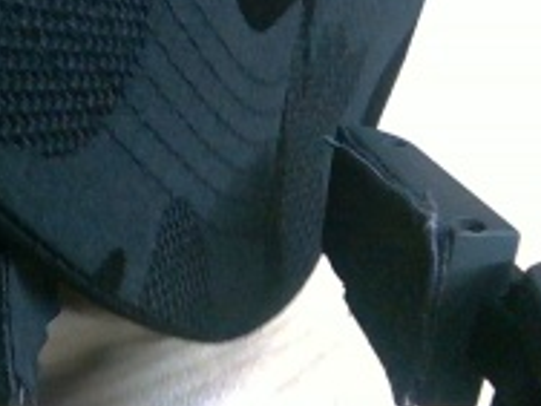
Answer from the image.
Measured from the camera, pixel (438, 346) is 8.2 cm away.
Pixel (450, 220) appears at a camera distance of 8.0 cm.
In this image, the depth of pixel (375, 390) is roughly 13.9 cm.
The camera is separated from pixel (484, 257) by 7.9 cm.
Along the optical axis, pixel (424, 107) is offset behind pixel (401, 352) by 9.6 cm.
